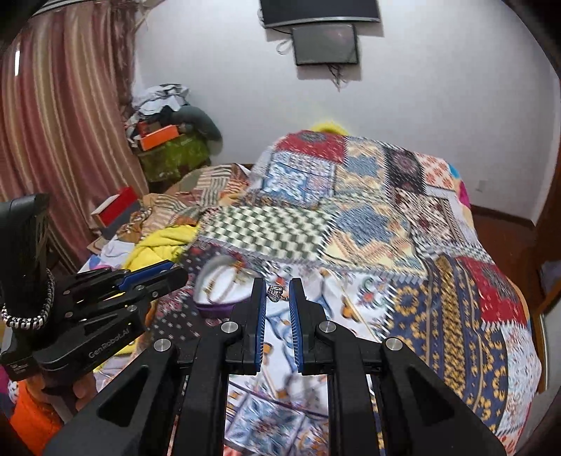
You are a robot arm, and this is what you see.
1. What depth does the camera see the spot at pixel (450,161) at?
It's about 1.089 m away.
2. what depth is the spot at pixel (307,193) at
The spot at pixel (307,193) sits about 0.615 m away.
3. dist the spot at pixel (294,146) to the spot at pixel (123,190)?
Looks like 0.960 m.
